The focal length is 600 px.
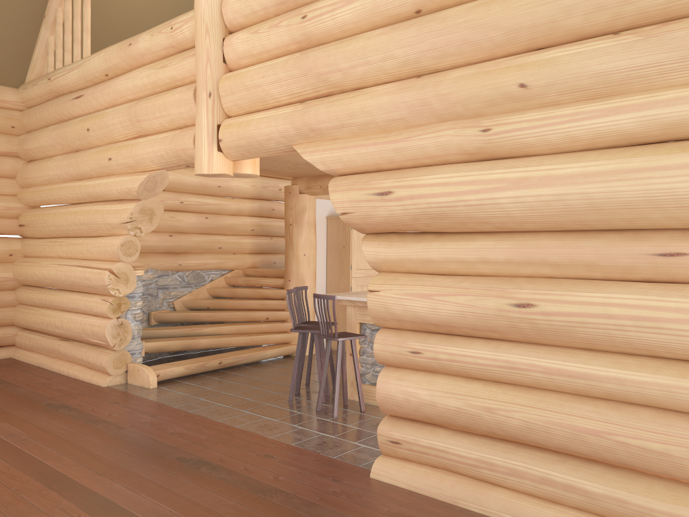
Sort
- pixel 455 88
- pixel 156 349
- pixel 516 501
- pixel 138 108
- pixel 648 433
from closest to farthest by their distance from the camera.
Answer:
pixel 648 433 → pixel 516 501 → pixel 455 88 → pixel 138 108 → pixel 156 349

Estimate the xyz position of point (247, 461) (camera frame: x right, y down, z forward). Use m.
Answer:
(-0.83, 1.73, 5.09)

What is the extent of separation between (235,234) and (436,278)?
698 centimetres

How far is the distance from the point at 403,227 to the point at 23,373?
6593mm

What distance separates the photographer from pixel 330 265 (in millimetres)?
10808

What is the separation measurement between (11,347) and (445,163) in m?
8.46

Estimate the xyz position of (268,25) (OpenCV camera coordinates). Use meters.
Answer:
(-0.73, -2.25, 5.76)

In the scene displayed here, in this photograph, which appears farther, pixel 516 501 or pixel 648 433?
pixel 516 501

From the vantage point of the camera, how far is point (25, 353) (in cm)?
953

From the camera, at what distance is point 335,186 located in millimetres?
5087

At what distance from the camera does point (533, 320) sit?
12.9ft

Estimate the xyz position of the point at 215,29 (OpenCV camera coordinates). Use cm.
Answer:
(-134, -238, 622)

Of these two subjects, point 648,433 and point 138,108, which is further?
point 138,108

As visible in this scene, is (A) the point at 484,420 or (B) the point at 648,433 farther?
(A) the point at 484,420

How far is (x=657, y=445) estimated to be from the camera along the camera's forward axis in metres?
3.43

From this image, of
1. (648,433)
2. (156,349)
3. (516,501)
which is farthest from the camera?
(156,349)

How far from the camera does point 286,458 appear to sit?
516 centimetres

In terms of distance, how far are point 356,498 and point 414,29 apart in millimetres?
3534

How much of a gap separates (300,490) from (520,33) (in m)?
3.64

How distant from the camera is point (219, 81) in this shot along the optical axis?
6.18 meters

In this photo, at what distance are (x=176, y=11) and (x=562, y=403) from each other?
31.2ft

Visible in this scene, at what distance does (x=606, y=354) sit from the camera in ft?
12.3

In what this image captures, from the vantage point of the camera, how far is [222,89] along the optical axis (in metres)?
6.14
